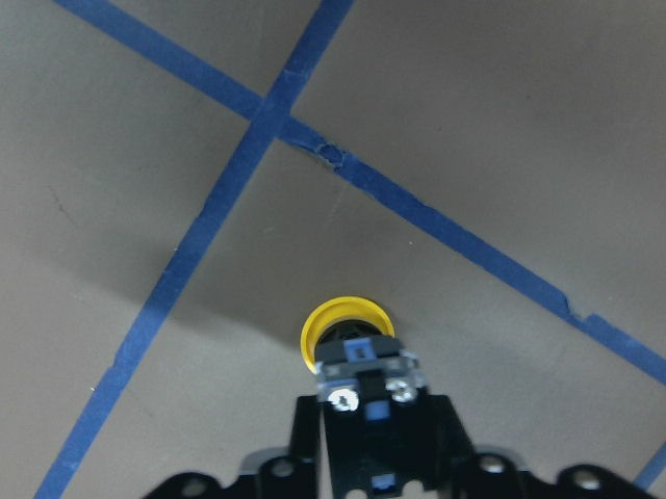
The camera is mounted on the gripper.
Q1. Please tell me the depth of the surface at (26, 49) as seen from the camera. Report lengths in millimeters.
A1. 171 millimeters

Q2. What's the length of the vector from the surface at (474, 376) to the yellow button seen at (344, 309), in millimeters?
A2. 67 millimeters

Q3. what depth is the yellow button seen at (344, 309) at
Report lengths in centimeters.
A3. 19.8 centimeters

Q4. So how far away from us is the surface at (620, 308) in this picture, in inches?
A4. 8.3 inches

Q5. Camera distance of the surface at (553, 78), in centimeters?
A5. 18.8 centimeters

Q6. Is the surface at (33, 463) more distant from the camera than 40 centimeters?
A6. No

